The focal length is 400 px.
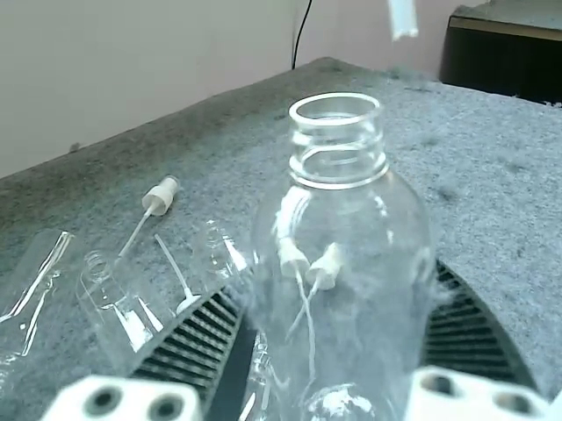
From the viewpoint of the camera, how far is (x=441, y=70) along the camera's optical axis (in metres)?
1.171

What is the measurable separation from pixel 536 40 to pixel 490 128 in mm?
779

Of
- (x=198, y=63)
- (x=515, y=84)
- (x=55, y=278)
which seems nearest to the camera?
(x=55, y=278)

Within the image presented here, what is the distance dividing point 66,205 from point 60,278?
101mm

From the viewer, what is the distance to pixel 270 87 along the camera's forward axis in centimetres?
61.9

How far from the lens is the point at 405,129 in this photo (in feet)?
1.590

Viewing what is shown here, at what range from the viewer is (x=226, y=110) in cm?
54.7

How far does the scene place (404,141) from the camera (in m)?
0.458

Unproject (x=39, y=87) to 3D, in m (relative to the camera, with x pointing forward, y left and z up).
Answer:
(0.418, 0.254, 0.129)

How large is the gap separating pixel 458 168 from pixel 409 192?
80mm

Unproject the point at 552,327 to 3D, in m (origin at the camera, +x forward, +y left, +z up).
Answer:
(0.248, -0.170, -0.074)

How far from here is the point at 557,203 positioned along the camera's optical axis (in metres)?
0.354

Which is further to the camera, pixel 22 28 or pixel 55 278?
pixel 22 28

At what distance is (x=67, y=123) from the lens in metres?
0.453

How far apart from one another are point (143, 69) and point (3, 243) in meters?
0.267

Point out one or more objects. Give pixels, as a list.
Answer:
- open-neck bottle [342, 263]

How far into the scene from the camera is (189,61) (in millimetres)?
539

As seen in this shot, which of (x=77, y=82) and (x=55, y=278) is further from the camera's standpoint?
(x=77, y=82)
